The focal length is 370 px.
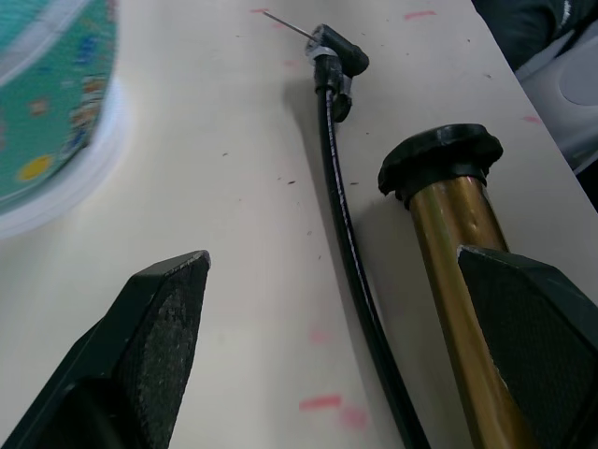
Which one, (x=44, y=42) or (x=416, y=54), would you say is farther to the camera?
(x=416, y=54)

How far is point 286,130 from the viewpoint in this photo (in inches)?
7.06

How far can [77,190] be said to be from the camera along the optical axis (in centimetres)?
15.8

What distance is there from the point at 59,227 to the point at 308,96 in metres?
0.130

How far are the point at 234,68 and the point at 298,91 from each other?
3.9 centimetres

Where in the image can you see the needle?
(299, 31)

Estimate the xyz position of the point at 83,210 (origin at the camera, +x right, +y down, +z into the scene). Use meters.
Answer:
(-0.093, -0.007, 0.160)

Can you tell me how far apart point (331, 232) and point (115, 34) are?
108 mm

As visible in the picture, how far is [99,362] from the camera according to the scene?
0.181ft

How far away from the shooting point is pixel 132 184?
0.543ft

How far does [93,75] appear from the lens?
117mm

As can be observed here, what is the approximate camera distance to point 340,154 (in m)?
0.173

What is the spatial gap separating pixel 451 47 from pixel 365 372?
189 mm

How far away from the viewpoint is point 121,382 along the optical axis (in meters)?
0.055

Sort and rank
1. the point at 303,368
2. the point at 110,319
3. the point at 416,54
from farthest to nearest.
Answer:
1. the point at 416,54
2. the point at 303,368
3. the point at 110,319

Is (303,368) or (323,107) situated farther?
(323,107)

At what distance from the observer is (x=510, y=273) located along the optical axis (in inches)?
3.00

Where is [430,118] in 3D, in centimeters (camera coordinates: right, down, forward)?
(6.7, -5.4, 18.5)
